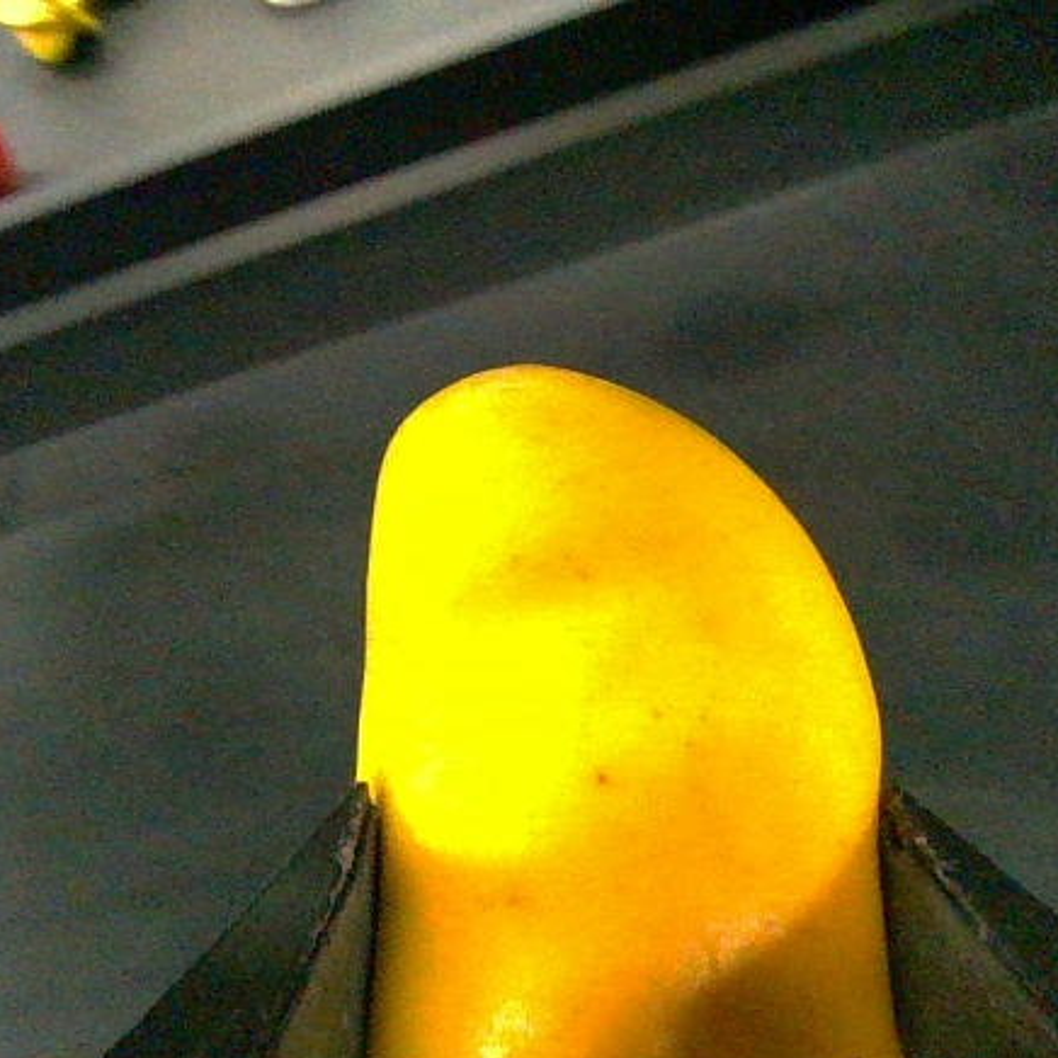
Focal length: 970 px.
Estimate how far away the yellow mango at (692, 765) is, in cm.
9.5
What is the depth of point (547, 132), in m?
0.461
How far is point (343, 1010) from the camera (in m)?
0.082
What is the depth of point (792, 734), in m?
0.089
